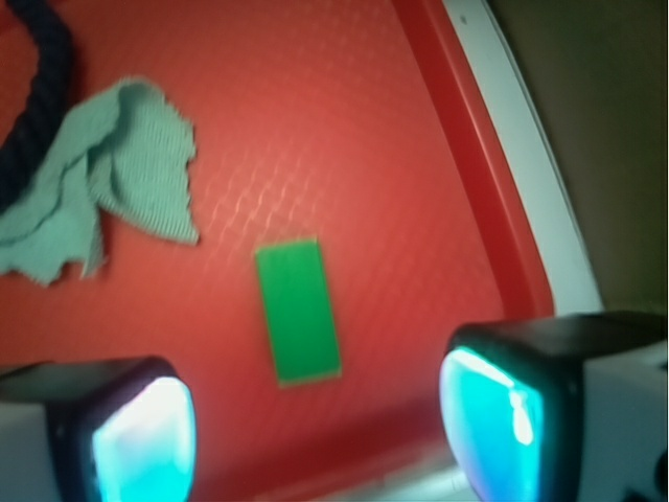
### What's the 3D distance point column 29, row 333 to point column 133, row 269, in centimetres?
approx 6.1cm

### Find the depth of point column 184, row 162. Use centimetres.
Close to 16.7cm.

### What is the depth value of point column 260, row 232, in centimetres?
Maybe 17.0cm.

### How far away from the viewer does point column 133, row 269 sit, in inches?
I'd estimate 6.4in.

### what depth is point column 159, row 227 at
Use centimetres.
About 16.4cm from the camera.

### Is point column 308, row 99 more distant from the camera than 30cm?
No.

